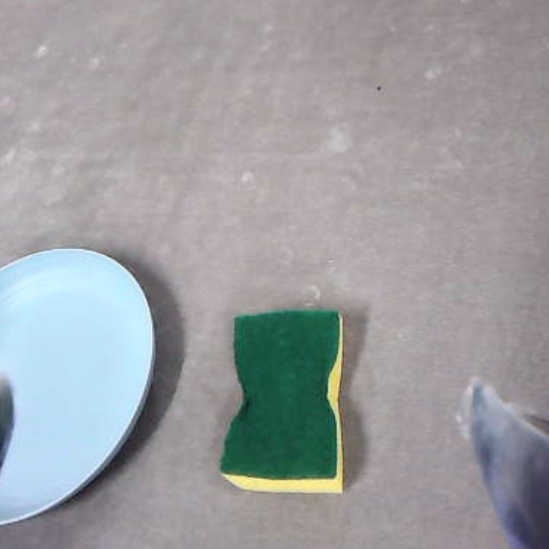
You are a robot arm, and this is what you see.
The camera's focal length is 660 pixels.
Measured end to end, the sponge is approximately 10.1 centimetres.
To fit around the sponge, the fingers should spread 5.5 centimetres.
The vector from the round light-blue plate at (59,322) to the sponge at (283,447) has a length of 21.6 centimetres.
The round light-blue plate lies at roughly 49.3 centimetres from the camera.
